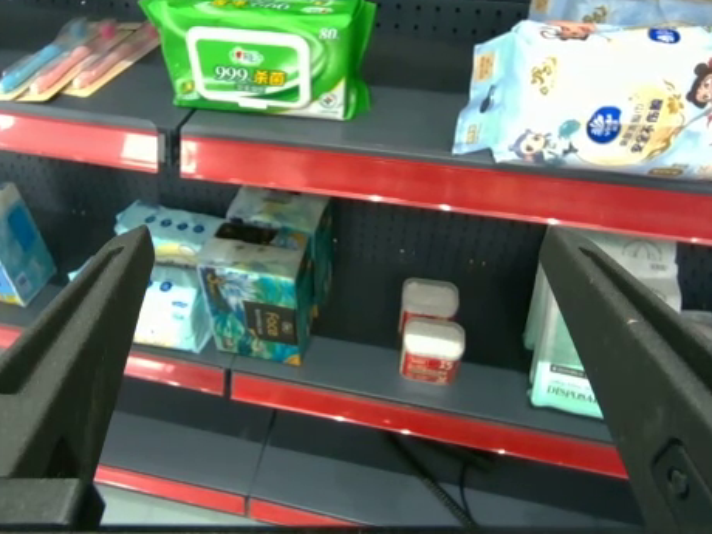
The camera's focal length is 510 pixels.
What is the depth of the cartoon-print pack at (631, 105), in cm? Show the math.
Actual size ≈ 10.8 cm
Edge pixels: (626, 171), (638, 28)
Apparent size = sqrt((638 - 626)^2 + (171 - 28)^2) = 144 px
Depth = focal length * actual size / apparent size = 510 * 10.8 / 144 = 38.2 cm
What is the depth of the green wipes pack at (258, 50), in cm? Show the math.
Actual size ≈ 18.3 cm
Edge pixels: (163, 45), (361, 57)
Apparent size = sqrt((361 - 163)^2 + (57 - 45)^2) = 198 px
Depth = focal length * actual size / apparent size = 510 * 18.3 / 198 = 47.1 cm
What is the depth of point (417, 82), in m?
0.556
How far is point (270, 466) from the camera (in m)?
0.964
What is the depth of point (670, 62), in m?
0.366
